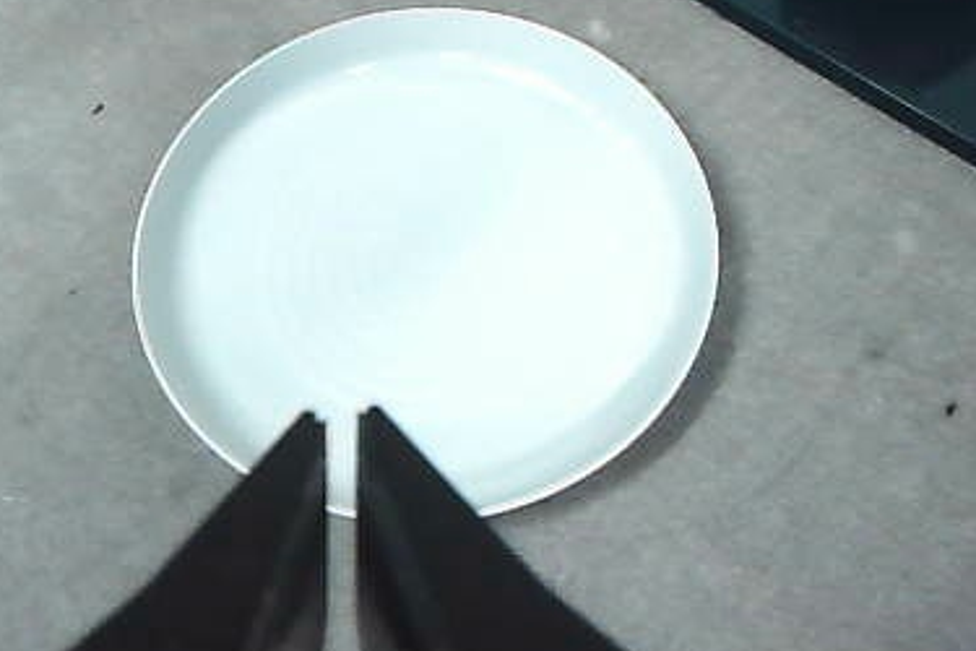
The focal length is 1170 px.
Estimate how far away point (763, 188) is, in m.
0.386
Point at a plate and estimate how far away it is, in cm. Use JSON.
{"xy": [433, 214], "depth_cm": 39.5}
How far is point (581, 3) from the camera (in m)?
0.439
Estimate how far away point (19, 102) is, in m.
0.452
